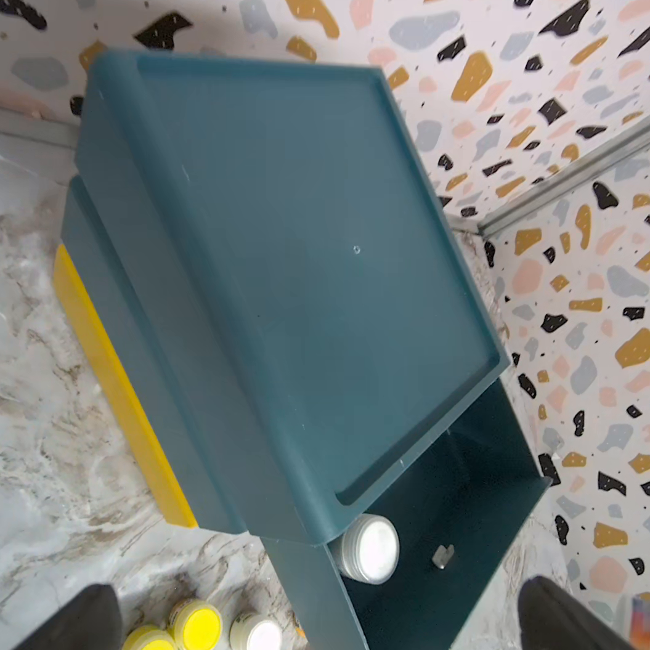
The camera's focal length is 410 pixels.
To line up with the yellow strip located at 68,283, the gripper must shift left.
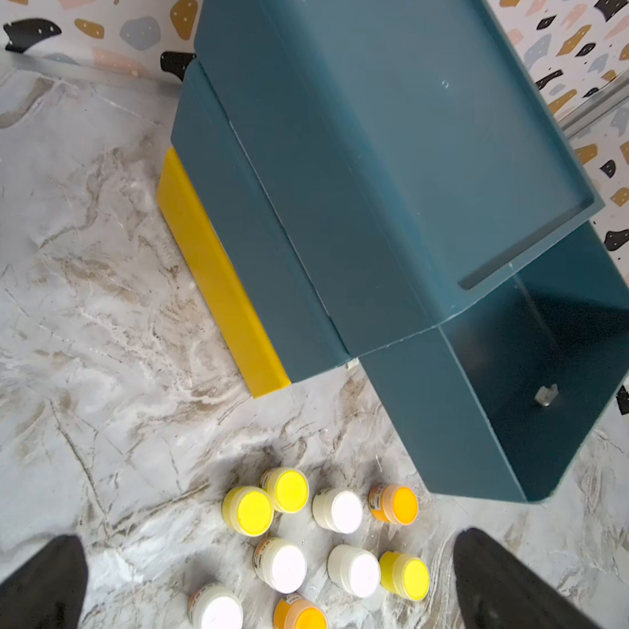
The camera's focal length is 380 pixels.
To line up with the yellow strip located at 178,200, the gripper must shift left.
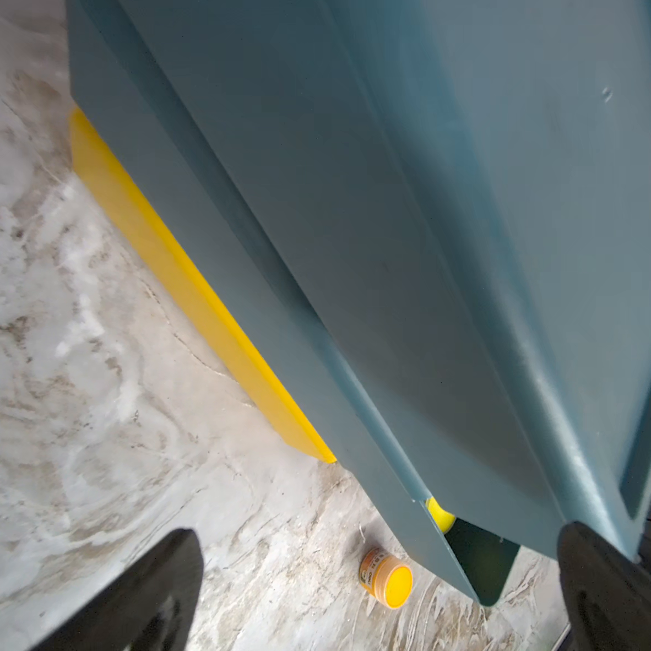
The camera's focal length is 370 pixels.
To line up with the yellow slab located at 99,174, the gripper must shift left.
